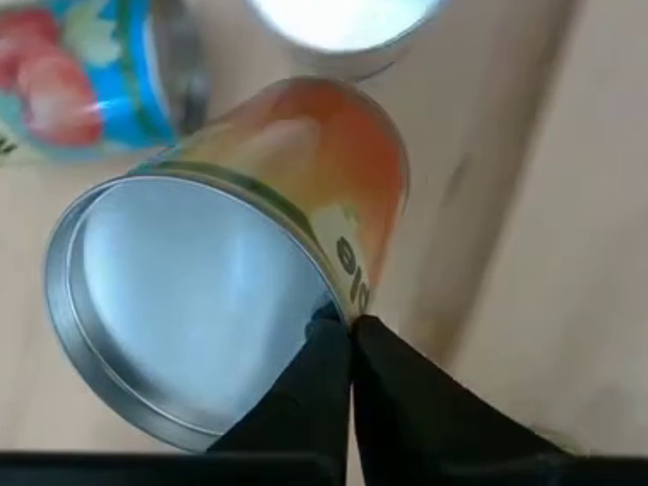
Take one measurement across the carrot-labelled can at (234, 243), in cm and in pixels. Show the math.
Real size ≈ 9.8 cm
Endpoints: (82, 375), (383, 115)
Apparent size = √((383 - 82)² + (375 - 115)²) = 398 px
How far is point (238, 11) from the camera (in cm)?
25.3
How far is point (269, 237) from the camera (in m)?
0.12
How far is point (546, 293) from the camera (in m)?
0.22
